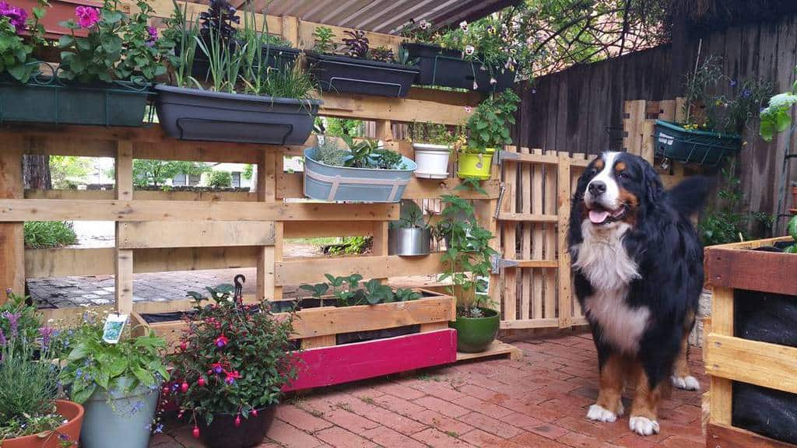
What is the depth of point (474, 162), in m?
4.34
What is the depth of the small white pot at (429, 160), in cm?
415.2
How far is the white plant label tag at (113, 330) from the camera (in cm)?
254.1
